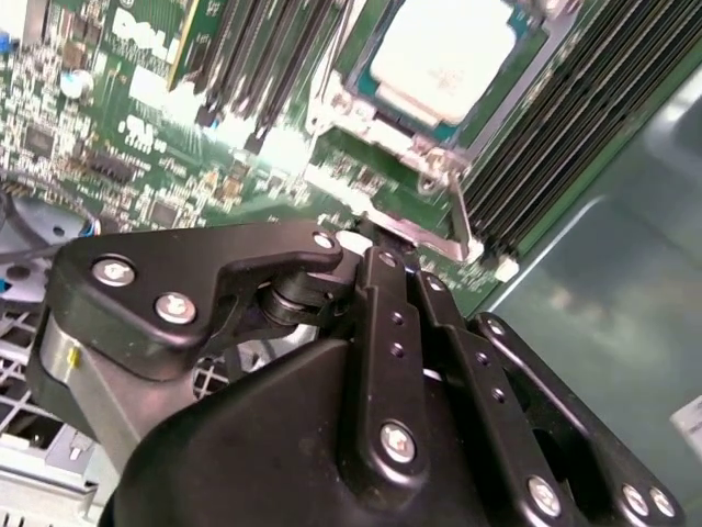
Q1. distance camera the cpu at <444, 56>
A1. 16.2 centimetres or so.

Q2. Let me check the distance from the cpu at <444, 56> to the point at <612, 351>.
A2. I get 12.3 centimetres.

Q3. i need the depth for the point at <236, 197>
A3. About 20.2 centimetres from the camera.

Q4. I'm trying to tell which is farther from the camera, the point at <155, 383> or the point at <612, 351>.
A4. I'd go with the point at <612, 351>.

